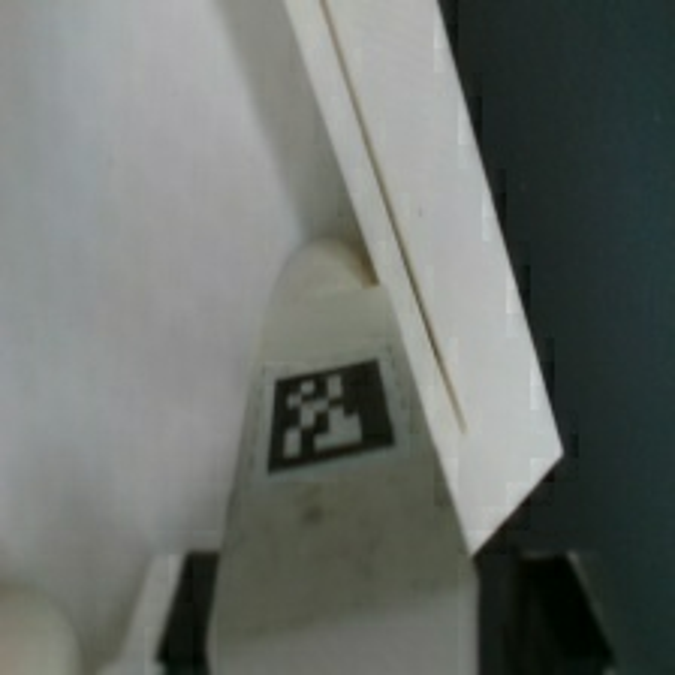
point (218, 242) minus point (420, 212) depth (meters):
0.023
depth to point (574, 381) (meters):
0.159
depth order point (158, 191) vs point (586, 314) - farther:
point (586, 314)
estimated depth of point (28, 384) (meters):
0.139
estimated 3D distance, point (28, 384) to point (586, 314) (meters):
0.172
point (534, 149) camera distance (meters):
0.143
distance from point (218, 242) to point (574, 381) (meters):
0.118
